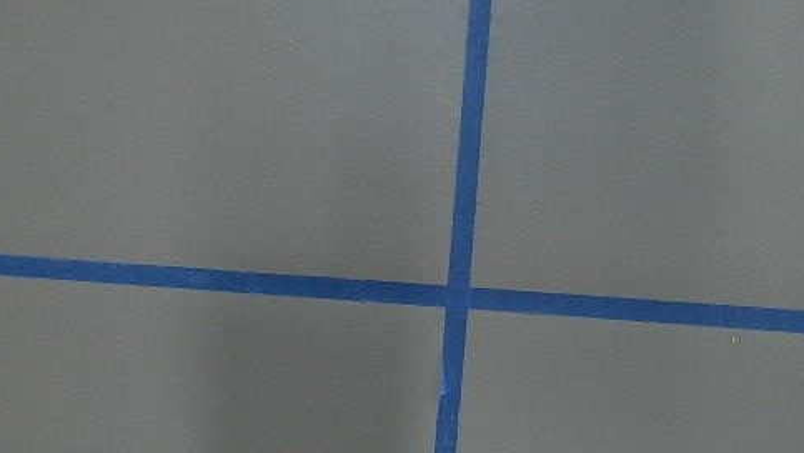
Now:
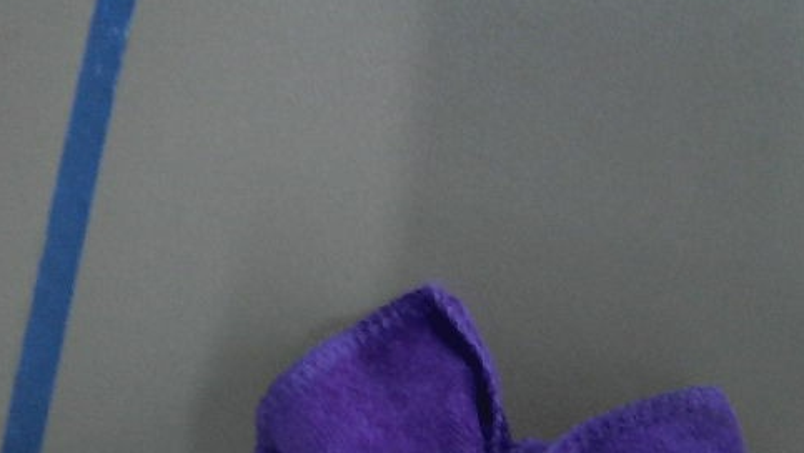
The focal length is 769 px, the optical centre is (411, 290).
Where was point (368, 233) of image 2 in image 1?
out of view
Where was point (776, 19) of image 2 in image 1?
out of view
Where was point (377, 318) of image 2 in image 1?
out of view
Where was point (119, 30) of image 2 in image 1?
[453, 417]
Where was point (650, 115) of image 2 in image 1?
[770, 431]
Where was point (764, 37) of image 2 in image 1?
out of view
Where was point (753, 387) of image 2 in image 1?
out of view
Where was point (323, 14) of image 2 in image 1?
[568, 394]
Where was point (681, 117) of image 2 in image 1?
[789, 430]
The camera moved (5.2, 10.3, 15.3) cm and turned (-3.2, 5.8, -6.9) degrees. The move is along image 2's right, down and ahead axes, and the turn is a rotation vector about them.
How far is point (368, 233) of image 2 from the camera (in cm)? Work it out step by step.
Same point in image 1: out of view, so can't triangulate
Estimated depth ≈ 19.7 cm
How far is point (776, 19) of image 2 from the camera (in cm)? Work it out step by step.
Same point in image 1: out of view, so can't triangulate
Estimated depth ≈ 20.0 cm
